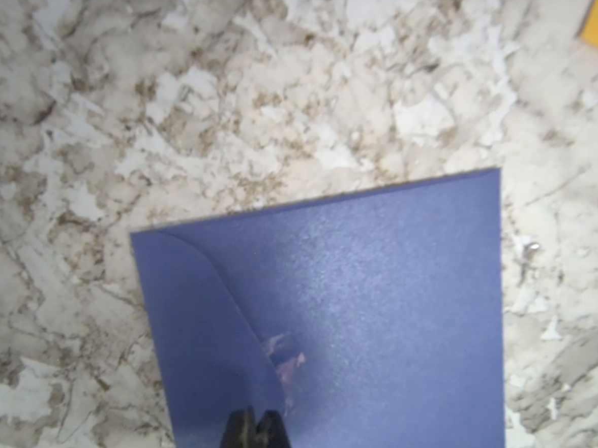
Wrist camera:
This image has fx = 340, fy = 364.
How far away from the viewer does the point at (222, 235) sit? roughly 3.8 in
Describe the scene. A blue-purple envelope with a curved flap lies on a mottled white, beige and brown surface. Part of a dark gripper shows at the bottom edge, and a bit of something yellow-orange is in the top right corner.
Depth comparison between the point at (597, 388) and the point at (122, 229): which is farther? the point at (597, 388)
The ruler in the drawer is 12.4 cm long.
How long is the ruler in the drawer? 12.4 cm
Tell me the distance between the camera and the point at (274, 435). roughly 3.2 in
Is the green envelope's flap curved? Yes, but the envelope is blue-purple.
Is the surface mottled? Yes, the surface has a mottled, stone-like pattern.
